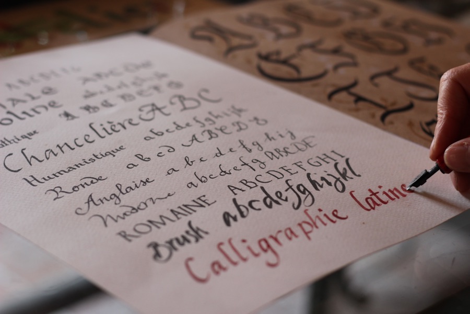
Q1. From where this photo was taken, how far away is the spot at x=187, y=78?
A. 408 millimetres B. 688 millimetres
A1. B. 688 millimetres

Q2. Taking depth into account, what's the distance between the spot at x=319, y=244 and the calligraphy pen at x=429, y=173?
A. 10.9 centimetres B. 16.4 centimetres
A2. A. 10.9 centimetres

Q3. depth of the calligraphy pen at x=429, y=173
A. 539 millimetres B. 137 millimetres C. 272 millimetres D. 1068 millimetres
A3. A. 539 millimetres

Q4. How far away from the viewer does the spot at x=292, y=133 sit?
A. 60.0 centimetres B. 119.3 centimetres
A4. A. 60.0 centimetres

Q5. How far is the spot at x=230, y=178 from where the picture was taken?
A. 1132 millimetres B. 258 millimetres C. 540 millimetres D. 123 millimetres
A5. C. 540 millimetres

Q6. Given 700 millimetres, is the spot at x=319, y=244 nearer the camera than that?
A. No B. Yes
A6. B. Yes

